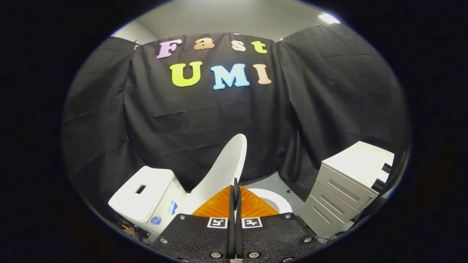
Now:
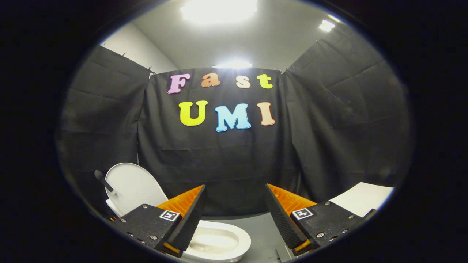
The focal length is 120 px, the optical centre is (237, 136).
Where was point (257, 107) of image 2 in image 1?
[253, 68]
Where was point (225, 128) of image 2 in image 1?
[223, 85]
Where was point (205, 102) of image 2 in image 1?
[200, 62]
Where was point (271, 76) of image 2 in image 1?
[265, 43]
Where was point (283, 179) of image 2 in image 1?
[281, 137]
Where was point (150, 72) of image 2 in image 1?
[136, 44]
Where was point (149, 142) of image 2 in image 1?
[138, 111]
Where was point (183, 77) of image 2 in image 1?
[174, 43]
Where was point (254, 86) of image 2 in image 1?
[249, 50]
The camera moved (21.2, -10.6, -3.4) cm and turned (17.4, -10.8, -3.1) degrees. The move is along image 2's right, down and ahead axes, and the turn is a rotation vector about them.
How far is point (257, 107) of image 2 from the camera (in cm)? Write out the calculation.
Match in image 1: (253, 68)
Lens distortion: too large to triangulate
Estimated depth ≈ 128.8 cm
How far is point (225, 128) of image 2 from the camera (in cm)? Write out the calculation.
Match in image 1: (223, 85)
Lens distortion: too large to triangulate
Estimated depth ≈ 120.3 cm
